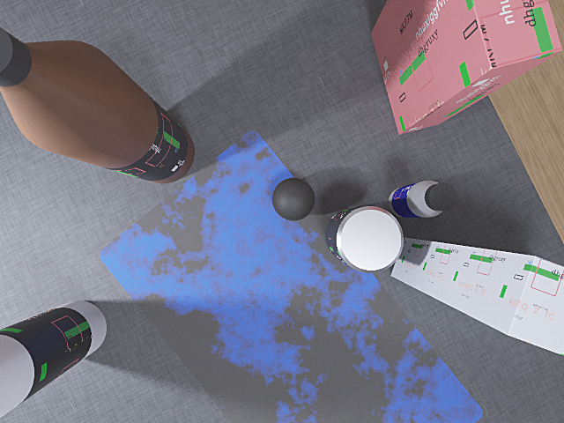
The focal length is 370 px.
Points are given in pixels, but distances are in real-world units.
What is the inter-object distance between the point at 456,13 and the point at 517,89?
1.30m

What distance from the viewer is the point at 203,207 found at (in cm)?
51.4

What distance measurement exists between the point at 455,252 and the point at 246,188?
277mm

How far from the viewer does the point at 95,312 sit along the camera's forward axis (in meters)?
0.50

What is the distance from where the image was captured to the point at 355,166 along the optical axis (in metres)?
0.52

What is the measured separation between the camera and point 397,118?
0.51 meters

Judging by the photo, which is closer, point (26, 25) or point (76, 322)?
point (76, 322)

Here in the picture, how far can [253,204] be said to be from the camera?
0.51 metres

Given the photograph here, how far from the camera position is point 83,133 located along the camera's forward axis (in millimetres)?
269

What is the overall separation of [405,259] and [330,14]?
35.4 cm

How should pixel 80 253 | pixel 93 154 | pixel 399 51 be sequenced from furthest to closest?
1. pixel 80 253
2. pixel 399 51
3. pixel 93 154

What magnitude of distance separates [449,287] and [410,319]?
0.608 feet

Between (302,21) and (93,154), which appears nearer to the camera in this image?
(93,154)

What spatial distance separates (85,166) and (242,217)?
23.0 cm

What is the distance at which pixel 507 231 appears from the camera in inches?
20.30

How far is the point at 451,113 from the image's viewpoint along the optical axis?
1.483 feet

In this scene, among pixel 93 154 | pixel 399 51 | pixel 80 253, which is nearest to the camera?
pixel 93 154

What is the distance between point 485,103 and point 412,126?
0.436 ft

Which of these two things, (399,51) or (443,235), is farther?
(443,235)

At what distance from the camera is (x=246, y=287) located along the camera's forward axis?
0.51 metres

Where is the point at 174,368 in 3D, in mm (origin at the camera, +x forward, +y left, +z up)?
(509, 148, -216)

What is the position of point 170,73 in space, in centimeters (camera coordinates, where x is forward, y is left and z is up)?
(51.8, 15.6, 19.3)

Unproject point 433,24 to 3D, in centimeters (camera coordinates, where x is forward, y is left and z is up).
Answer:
(35.6, -14.5, 18.0)
